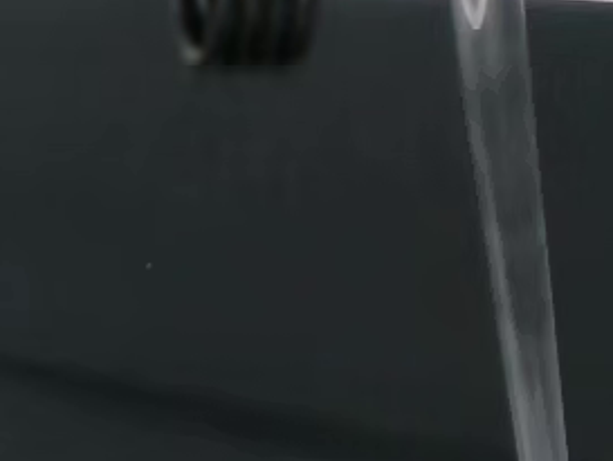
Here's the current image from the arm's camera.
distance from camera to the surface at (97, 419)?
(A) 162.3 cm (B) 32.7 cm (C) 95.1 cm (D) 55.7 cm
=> (D) 55.7 cm
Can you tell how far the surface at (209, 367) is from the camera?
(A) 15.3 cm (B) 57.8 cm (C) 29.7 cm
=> (B) 57.8 cm
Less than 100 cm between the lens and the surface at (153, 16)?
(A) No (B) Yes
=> (B) Yes
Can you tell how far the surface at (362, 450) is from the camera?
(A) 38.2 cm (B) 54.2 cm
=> (B) 54.2 cm
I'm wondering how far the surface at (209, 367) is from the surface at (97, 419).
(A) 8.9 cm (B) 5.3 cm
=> (B) 5.3 cm
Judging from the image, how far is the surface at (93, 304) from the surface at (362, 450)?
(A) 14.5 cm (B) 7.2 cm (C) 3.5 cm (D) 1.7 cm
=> (A) 14.5 cm
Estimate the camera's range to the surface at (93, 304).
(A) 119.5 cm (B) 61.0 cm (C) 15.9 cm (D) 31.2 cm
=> (B) 61.0 cm
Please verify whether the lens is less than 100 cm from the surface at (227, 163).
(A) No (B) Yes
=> (B) Yes
